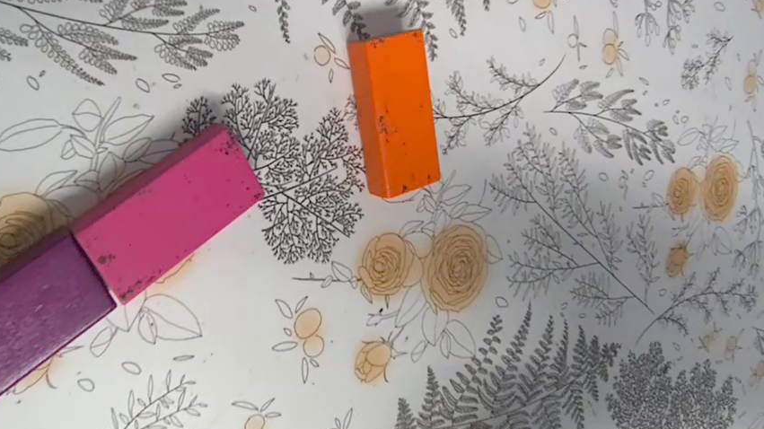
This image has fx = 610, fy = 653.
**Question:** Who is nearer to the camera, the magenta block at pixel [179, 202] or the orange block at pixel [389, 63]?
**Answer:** the magenta block

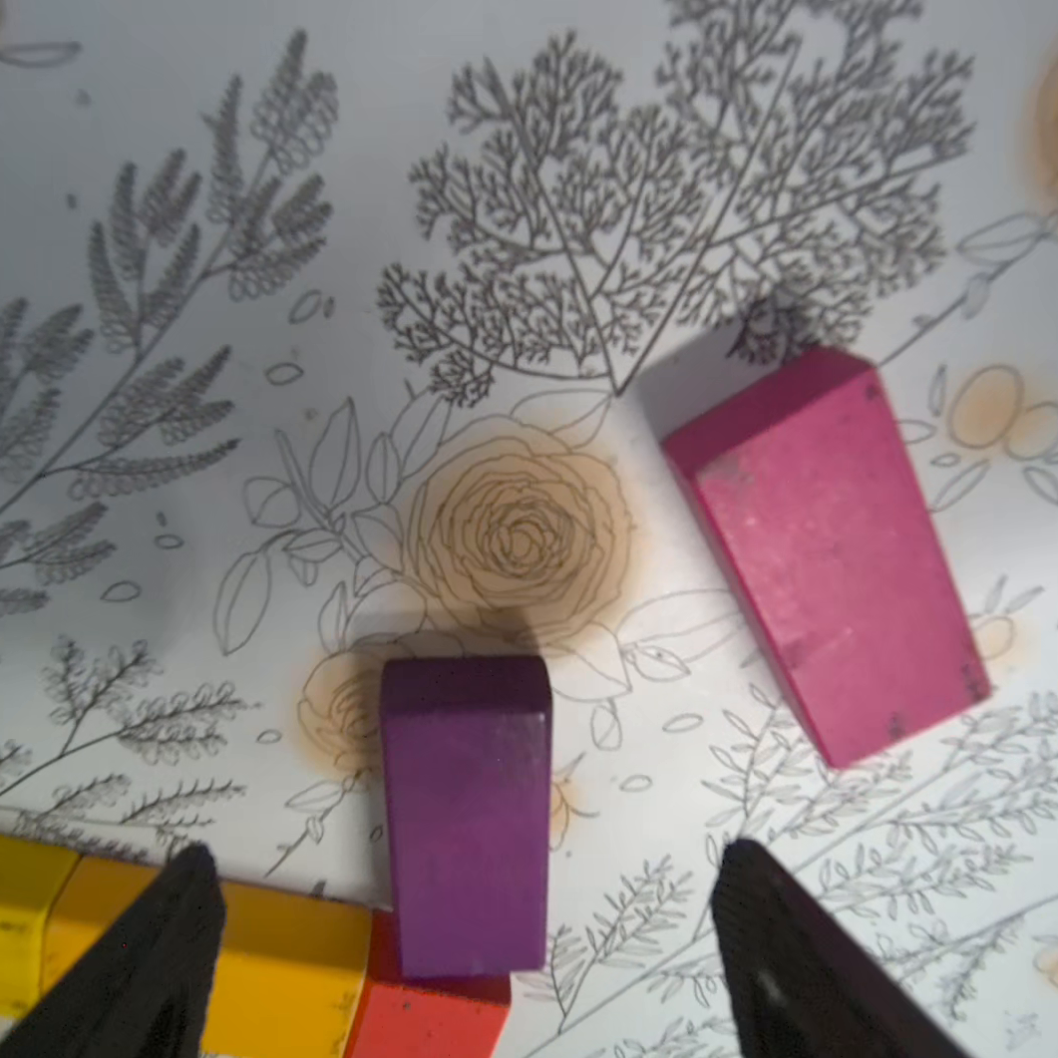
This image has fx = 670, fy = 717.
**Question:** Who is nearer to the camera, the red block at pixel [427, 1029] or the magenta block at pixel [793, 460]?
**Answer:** the magenta block

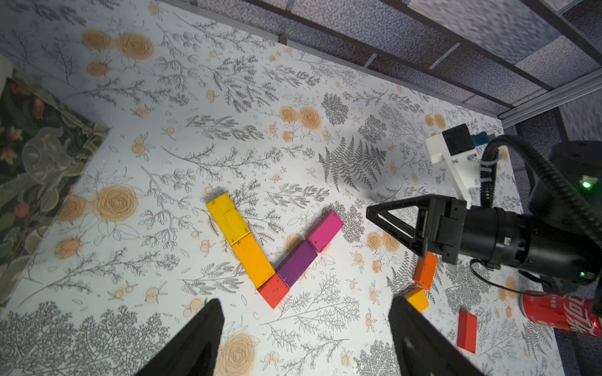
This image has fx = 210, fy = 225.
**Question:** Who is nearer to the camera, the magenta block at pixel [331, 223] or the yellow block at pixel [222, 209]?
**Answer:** the yellow block

